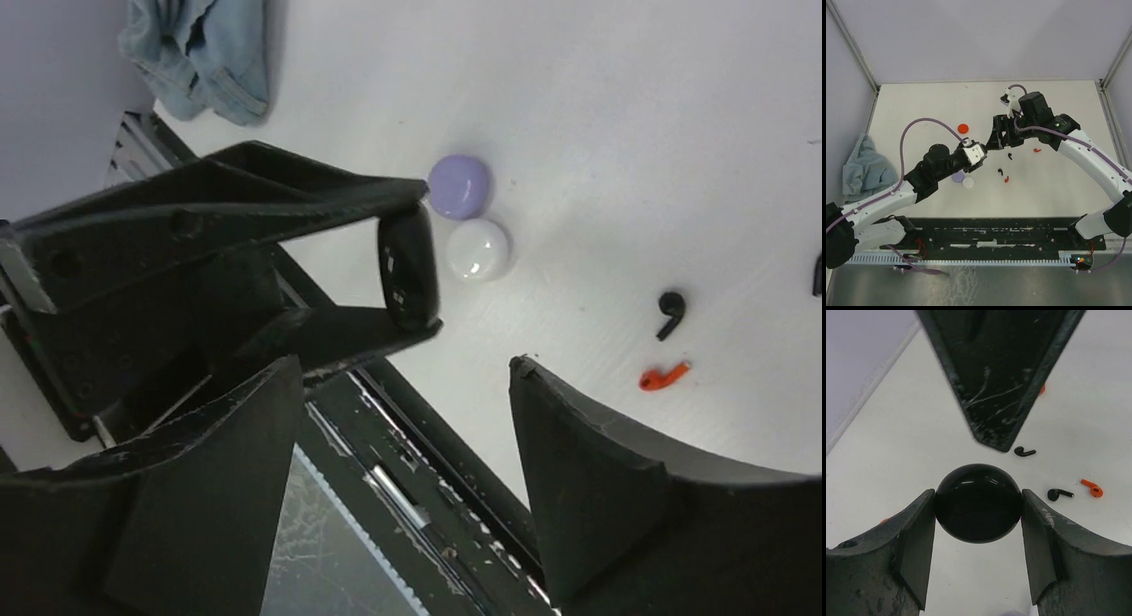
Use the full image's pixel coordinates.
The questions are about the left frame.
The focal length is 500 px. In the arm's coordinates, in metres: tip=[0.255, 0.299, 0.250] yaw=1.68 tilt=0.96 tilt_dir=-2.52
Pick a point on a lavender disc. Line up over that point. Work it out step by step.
Lavender disc: at (459, 185)
Spot straight below the gripper: (601, 307)
Offset right in the picture ≈ -0.102 m
Offset up in the picture ≈ 0.088 m
Picture right, in the arm's axes = (cos(yaw), sin(yaw)) = (cos(1.68), sin(1.68)) = (-0.109, 0.994)
Picture up, in the arm's axes = (-sin(yaw), cos(yaw)) = (-0.994, -0.109)
Move = offset right * picture right + offset up * picture up = -0.102 * (-0.109, 0.994) + 0.088 * (-0.994, -0.109) = (-0.076, -0.111) m
Goal = tip + move = (0.255, 0.299) + (-0.076, -0.111) = (0.179, 0.188) m
Distance to move = sqrt((-0.076)^2 + (-0.111)^2) = 0.135 m
Lined up already (within 0.02 m)? 0.135 >= 0.02, so no
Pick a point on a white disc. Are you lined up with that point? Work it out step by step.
White disc: at (478, 249)
Spot straight below the gripper: (601, 307)
Offset right in the picture ≈ -0.086 m
Offset up in the picture ≈ 0.040 m
Picture right, in the arm's axes = (cos(yaw), sin(yaw)) = (cos(1.68), sin(1.68)) = (-0.109, 0.994)
Picture up, in the arm's axes = (-sin(yaw), cos(yaw)) = (-0.994, -0.109)
Move = offset right * picture right + offset up * picture up = -0.086 * (-0.109, 0.994) + 0.040 * (-0.994, -0.109) = (-0.030, -0.090) m
Goal = tip + move = (0.255, 0.299) + (-0.030, -0.090) = (0.225, 0.209) m
Distance to move = sqrt((-0.030)^2 + (-0.090)^2) = 0.095 m
Lined up (within 0.02 m)? 0.095 >= 0.02, so no
